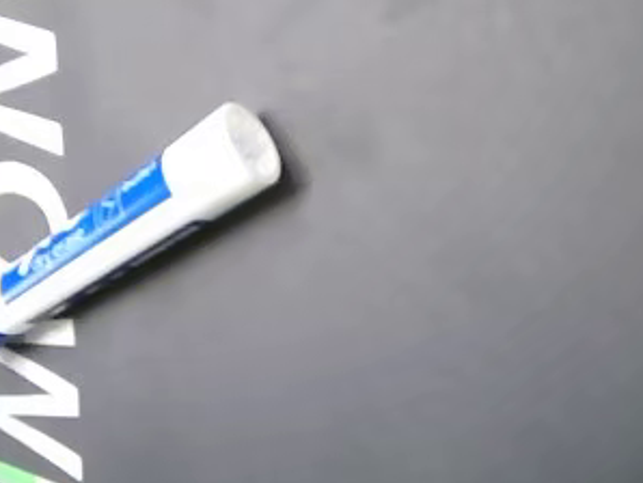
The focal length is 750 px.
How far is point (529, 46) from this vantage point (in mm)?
141

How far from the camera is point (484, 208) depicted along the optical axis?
0.149 metres

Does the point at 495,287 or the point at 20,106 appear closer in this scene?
the point at 495,287

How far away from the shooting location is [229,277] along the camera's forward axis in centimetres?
17.4

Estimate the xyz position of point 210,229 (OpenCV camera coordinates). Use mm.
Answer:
(-26, -3, 174)

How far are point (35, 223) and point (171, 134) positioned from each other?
52mm

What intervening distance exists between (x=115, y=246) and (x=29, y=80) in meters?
0.055

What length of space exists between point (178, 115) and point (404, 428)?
0.086 m

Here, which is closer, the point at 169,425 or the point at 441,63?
the point at 441,63

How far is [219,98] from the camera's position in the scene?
166 millimetres

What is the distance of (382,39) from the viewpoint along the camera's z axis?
0.150 m

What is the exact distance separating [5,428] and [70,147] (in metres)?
0.093

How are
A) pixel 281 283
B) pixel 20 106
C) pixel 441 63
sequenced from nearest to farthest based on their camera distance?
pixel 441 63 → pixel 281 283 → pixel 20 106

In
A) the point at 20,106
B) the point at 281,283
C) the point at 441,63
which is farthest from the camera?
the point at 20,106

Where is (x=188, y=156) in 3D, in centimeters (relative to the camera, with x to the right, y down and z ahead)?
(-2.7, -1.7, 15.2)

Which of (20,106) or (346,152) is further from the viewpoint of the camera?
(20,106)

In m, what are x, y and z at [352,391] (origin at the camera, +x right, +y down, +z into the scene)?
(0.007, 0.033, 0.167)

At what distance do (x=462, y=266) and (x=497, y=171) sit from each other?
0.76 inches

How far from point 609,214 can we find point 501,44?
0.035 m

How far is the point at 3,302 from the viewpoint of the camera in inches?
7.16

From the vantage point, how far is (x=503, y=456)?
6.16 inches

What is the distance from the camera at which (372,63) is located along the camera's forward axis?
0.498 feet

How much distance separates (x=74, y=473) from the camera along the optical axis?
208 millimetres
